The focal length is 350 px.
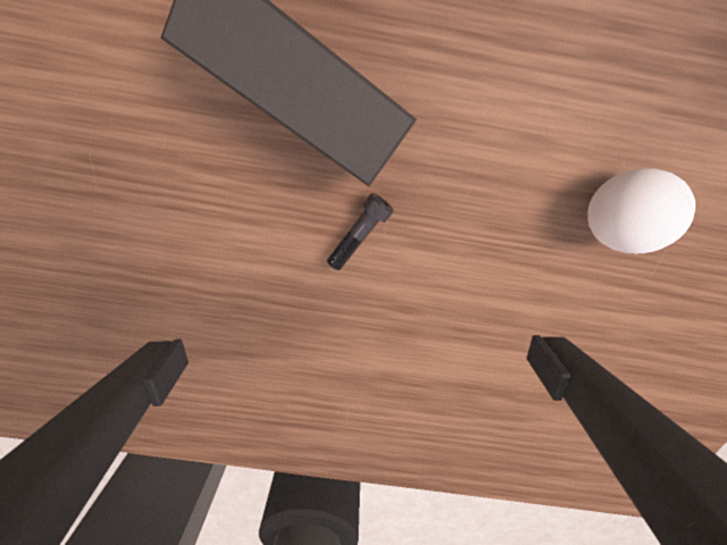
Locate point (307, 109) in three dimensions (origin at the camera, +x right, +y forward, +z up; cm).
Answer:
(-2.0, 12.5, 5.9)

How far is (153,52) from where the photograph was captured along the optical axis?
158 mm

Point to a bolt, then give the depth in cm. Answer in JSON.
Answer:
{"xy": [360, 229], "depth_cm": 18.1}

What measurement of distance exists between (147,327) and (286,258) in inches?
4.37

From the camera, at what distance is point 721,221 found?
18.7 cm

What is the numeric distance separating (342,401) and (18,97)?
25.1cm

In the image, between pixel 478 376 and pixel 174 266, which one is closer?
pixel 174 266

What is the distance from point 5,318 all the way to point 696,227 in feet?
1.39

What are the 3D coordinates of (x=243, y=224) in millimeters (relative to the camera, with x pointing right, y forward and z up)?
(-67, 194, 27)

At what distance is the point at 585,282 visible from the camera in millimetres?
205

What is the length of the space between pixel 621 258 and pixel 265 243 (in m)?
0.20

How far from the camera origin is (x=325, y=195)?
18.6 centimetres

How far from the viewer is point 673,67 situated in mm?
155

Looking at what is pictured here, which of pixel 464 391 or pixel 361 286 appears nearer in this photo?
pixel 361 286

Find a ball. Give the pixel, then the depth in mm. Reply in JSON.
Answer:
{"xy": [641, 210], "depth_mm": 149}

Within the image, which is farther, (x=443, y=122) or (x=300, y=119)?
(x=443, y=122)

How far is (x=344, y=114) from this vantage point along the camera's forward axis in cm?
12.5

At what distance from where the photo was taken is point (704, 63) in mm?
154

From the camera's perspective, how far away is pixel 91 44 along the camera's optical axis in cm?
15.7

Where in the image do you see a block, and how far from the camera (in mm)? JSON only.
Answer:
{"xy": [291, 80], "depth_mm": 120}
